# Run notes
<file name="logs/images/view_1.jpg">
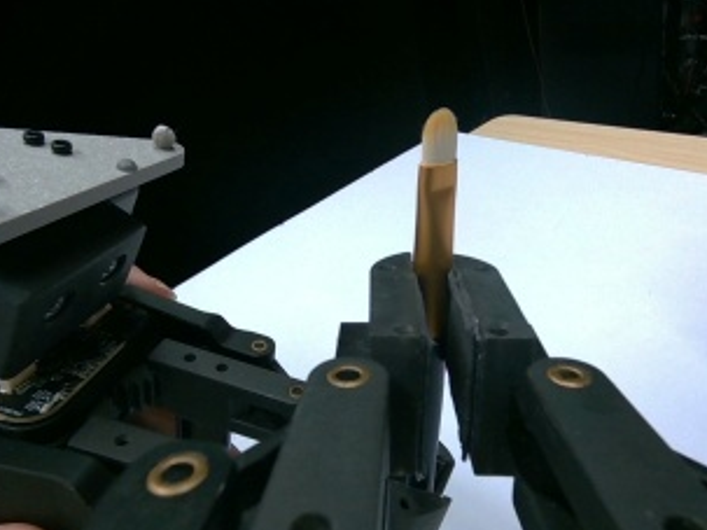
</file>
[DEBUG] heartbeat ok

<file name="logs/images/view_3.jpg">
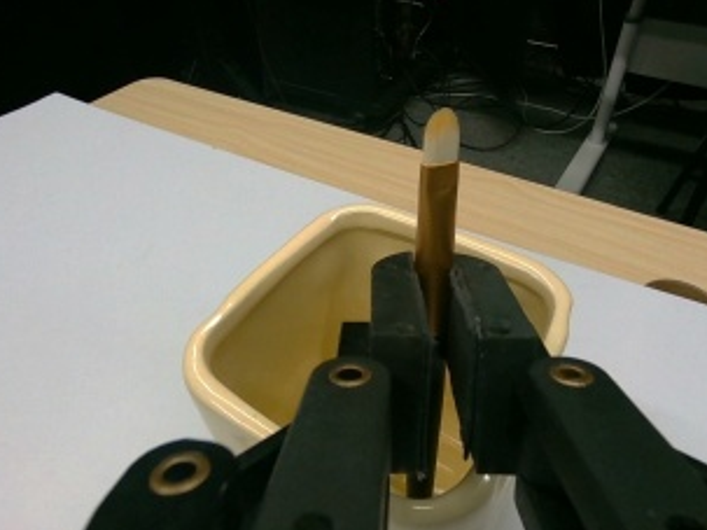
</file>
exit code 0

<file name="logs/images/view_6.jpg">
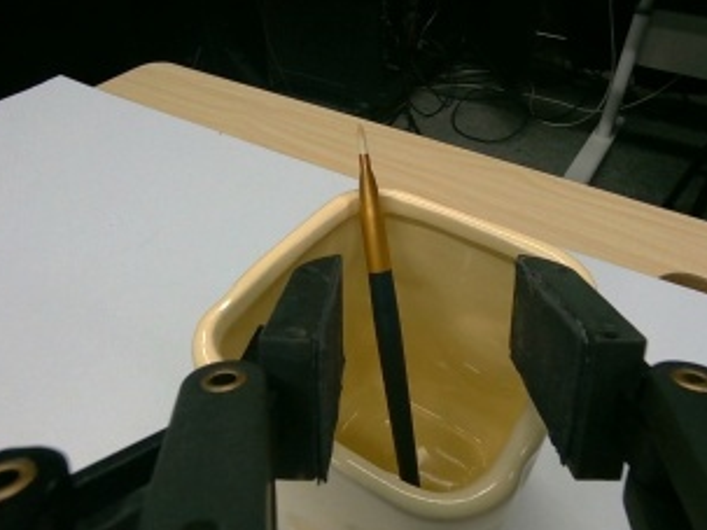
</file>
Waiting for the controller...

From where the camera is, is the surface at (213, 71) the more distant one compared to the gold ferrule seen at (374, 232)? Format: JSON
{"value": true}
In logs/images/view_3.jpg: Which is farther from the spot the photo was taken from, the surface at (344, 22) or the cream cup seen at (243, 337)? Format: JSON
{"value": "surface at (344, 22)"}
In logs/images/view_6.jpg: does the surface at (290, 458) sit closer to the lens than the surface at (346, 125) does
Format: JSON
{"value": true}
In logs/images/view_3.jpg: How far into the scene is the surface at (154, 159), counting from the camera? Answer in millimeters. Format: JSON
{"value_mm": 398}
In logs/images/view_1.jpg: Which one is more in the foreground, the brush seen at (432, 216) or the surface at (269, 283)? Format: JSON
{"value": "brush seen at (432, 216)"}
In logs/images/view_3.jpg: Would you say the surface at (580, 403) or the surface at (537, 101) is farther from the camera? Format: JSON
{"value": "surface at (537, 101)"}
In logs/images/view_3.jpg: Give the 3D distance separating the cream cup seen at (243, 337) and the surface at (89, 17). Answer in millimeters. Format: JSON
{"value_mm": 1429}
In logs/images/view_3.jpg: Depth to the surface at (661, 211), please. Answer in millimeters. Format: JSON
{"value_mm": 1260}
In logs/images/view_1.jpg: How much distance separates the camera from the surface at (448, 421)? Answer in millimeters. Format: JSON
{"value_mm": 279}
